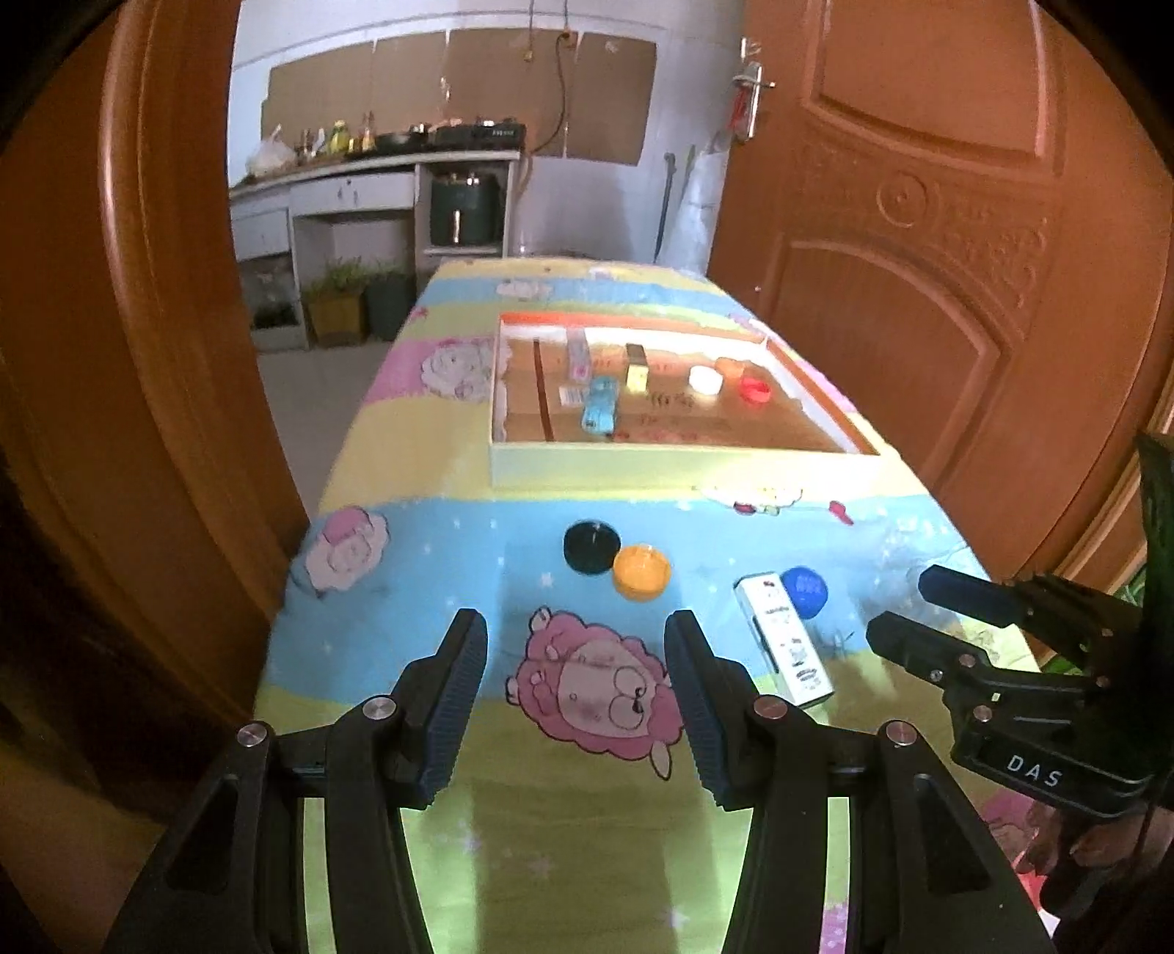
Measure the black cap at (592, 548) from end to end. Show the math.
Actual span ≈ 3.0 cm
Endpoints: (563, 548), (620, 548)
Span in the image = 620 - 563 = 57 px
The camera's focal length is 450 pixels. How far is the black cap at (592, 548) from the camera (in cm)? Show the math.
Distance = focal length * actual span / span in the image = 450 * 3.0 / 57 = 23.7 cm
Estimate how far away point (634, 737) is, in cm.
17.5
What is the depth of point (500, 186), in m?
1.354
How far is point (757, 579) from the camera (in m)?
0.231
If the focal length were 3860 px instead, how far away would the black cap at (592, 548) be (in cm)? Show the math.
Distance = focal length * actual span / span in the image = 3860 * 3.0 / 57 = 203.2 cm
